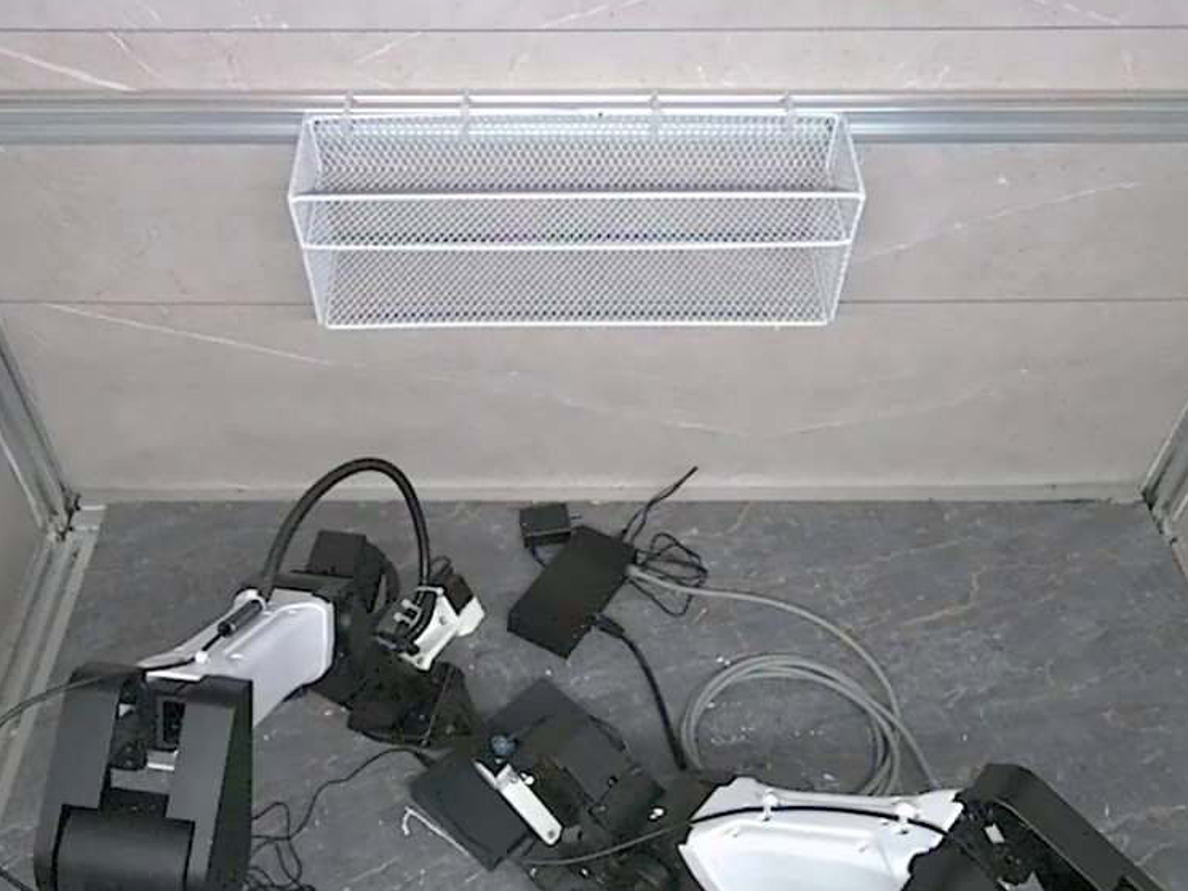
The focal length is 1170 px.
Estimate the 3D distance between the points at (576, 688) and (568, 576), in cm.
12.4
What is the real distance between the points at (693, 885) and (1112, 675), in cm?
60.1
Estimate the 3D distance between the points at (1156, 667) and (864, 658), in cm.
28.4
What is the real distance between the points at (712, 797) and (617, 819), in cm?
7.7
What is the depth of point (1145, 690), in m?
1.09
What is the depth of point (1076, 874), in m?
0.55
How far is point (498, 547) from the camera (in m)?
1.19
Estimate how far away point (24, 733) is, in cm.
106.1
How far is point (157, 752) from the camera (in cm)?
63.1
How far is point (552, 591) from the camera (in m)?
1.14
